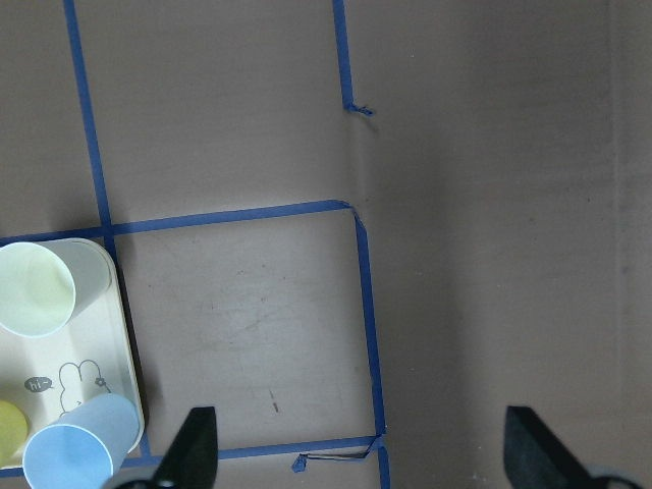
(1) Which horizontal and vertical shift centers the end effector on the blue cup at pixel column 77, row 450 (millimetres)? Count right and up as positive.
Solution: -255, -171
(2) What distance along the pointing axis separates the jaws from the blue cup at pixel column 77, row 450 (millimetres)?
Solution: 273
